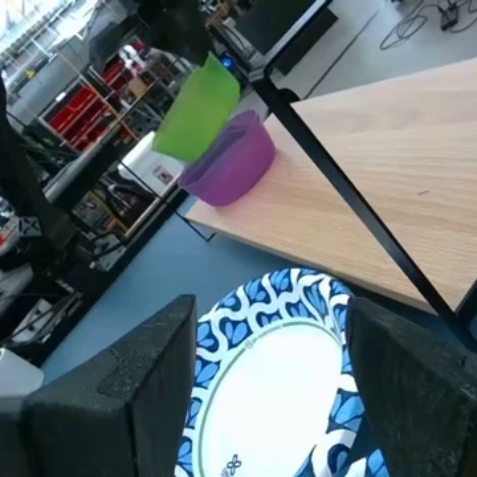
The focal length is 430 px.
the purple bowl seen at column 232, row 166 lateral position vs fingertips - 1.1 centimetres to the left
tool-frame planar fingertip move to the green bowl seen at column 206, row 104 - 3.9 centimetres to the left / 3.3 centimetres up
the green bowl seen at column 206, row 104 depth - 44.4 centimetres
